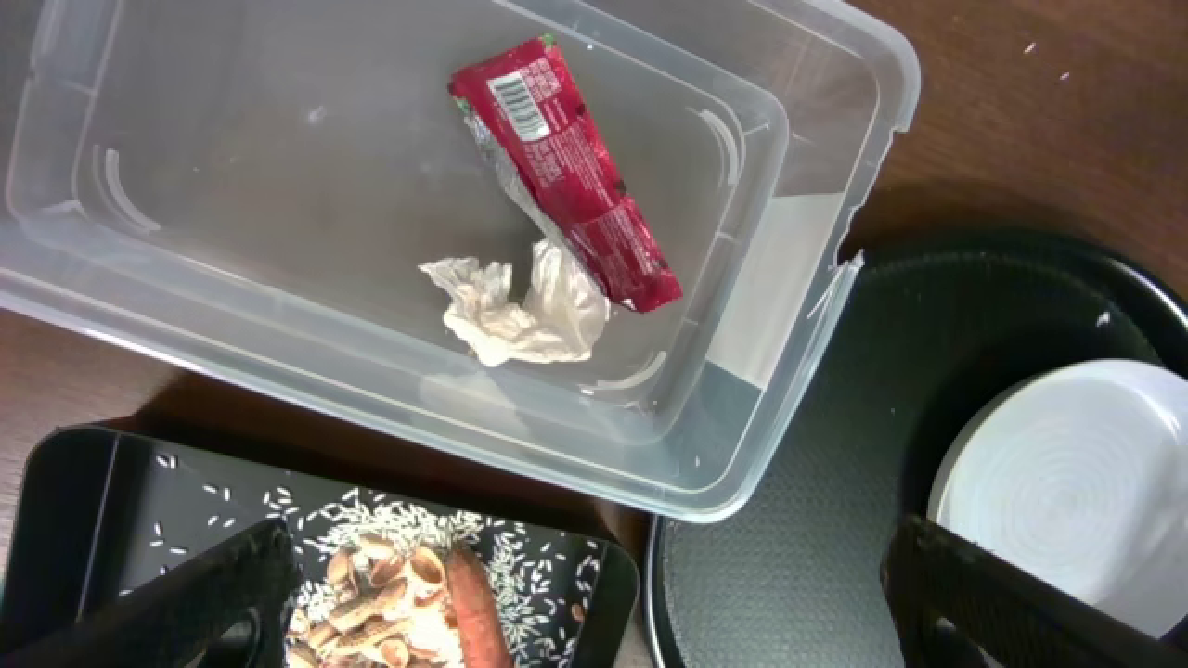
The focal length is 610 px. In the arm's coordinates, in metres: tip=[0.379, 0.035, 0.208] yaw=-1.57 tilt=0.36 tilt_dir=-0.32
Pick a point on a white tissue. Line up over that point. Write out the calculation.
White tissue: at (542, 333)
Where the gripper would land: (545, 363)
Offset right in the picture ≈ -0.001 m
Offset up in the picture ≈ 0.014 m
Picture right, in the arm's axes = (cos(yaw), sin(yaw)) = (cos(-1.57), sin(-1.57)) = (0.001, -1.000)
Picture up, in the arm's axes = (-sin(yaw), cos(yaw)) = (1.000, 0.001)
Move = offset right * picture right + offset up * picture up = -0.001 * (0.001, -1.000) + 0.014 * (1.000, 0.001) = (0.014, 0.001) m
New position = tip + move = (0.379, 0.035) + (0.014, 0.001) = (0.393, 0.036) m
Length of the move = sqrt(0.014^2 + 0.001^2) = 0.014 m
Lined up before the move (within 0.02 m)? 0.014 < 0.02, so yes
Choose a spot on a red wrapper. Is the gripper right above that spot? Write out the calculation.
Red wrapper: at (516, 89)
Where the gripper would land: (545, 363)
Offset right in the picture ≈ -0.012 m
Offset up in the picture ≈ 0.123 m
Picture right, in the arm's axes = (cos(yaw), sin(yaw)) = (cos(-1.57), sin(-1.57)) = (0.001, -1.000)
Picture up, in the arm's axes = (-sin(yaw), cos(yaw)) = (1.000, 0.001)
Move = offset right * picture right + offset up * picture up = -0.012 * (0.001, -1.000) + 0.123 * (1.000, 0.001) = (0.123, 0.012) m
New position = tip + move = (0.379, 0.035) + (0.123, 0.012) = (0.502, 0.047) m
Length of the move = sqrt(0.123^2 + 0.012^2) = 0.124 m
Lined up (within 0.02 m)? 0.124 >= 0.02, so no
